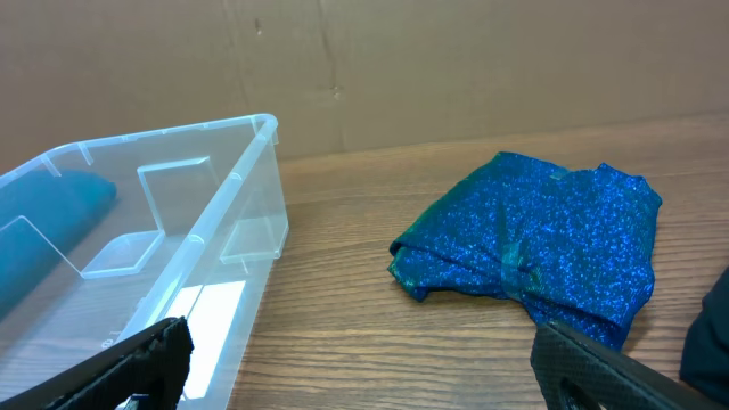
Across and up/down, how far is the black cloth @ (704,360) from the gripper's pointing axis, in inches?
8.4 right; 4.4 down
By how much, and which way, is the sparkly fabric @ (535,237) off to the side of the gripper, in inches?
5.9 right
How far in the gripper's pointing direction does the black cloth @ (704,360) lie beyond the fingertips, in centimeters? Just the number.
9.7
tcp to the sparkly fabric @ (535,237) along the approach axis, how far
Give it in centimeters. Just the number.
20.7
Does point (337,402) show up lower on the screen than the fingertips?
yes
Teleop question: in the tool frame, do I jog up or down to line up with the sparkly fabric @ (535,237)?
down
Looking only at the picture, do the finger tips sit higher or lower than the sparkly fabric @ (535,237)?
lower
